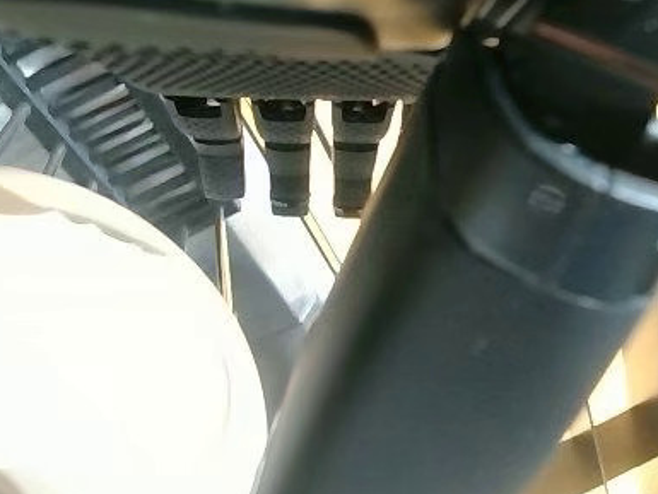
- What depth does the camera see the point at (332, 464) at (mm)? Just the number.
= 67
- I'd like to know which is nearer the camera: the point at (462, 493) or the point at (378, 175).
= point at (462, 493)
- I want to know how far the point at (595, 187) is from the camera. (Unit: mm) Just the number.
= 45
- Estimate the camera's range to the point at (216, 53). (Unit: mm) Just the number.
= 69
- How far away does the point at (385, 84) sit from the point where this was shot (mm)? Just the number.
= 75
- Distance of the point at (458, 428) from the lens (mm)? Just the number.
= 59
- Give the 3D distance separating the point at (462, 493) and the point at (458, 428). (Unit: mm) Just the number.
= 11
